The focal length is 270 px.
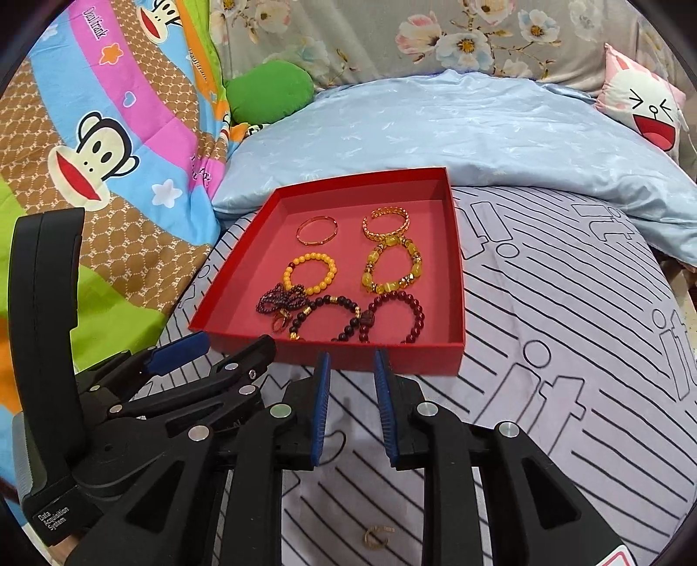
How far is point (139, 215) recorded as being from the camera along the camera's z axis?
0.342 meters

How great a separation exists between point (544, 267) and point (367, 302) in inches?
7.29

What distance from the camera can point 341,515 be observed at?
14.2 cm

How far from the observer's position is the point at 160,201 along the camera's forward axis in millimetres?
378

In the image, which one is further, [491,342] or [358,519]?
[491,342]

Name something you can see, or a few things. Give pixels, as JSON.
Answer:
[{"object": "small gold ring", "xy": [371, 537]}]

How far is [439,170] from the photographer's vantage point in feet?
0.966

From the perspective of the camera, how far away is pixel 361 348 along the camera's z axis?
175 mm

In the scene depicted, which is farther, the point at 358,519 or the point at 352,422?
the point at 352,422

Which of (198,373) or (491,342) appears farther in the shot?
(198,373)

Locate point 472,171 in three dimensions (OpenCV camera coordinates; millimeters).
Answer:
(167, -166, 315)

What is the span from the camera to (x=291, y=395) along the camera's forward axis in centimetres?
9.3

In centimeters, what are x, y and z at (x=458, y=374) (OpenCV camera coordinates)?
(8.2, 6.2, 18.7)

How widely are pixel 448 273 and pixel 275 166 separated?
1.214 feet

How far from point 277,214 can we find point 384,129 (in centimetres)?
28.5

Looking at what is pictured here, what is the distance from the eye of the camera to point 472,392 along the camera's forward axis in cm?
17.5

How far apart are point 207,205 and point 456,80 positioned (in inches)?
35.40

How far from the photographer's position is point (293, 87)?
775mm
